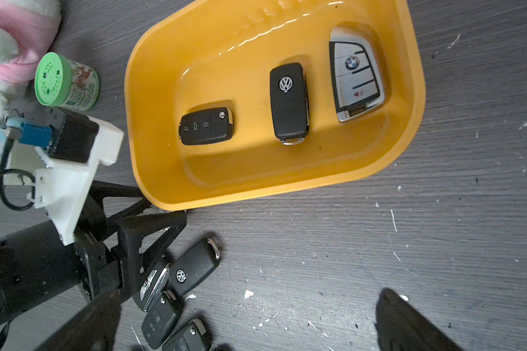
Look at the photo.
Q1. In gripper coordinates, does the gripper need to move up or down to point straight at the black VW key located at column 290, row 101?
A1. Up

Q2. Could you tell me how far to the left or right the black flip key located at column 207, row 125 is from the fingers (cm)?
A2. 5cm left

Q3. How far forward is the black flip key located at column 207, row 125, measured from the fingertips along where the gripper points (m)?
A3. 0.19m

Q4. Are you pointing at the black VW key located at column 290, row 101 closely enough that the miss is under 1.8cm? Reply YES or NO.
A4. NO

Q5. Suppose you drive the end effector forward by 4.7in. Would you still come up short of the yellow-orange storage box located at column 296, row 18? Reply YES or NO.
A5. YES

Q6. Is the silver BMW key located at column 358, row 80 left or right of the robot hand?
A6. Right

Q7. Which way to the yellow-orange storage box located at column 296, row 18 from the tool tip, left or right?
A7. Right

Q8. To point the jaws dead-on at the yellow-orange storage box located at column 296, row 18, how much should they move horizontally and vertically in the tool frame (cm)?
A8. 4cm right / 8cm up

